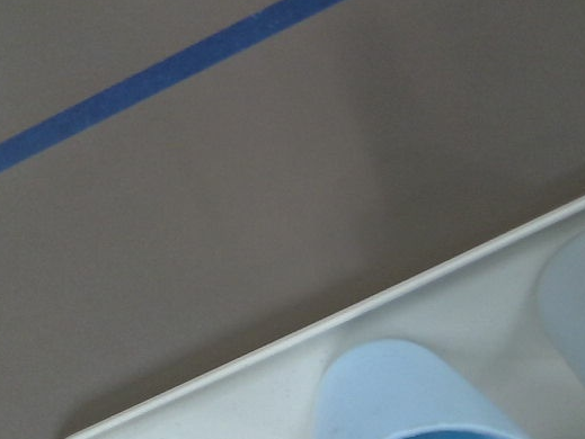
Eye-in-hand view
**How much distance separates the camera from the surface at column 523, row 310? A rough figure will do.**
0.21 m.

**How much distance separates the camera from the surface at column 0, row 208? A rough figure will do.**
0.20 m.

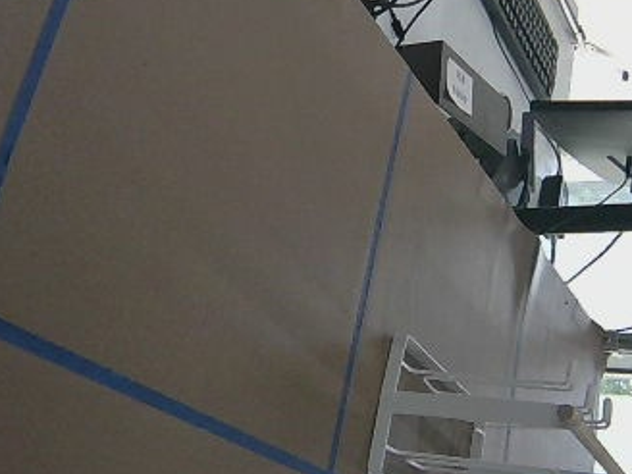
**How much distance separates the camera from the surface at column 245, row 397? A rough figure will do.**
0.64 m.

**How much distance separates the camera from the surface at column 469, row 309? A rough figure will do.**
1.00 m.

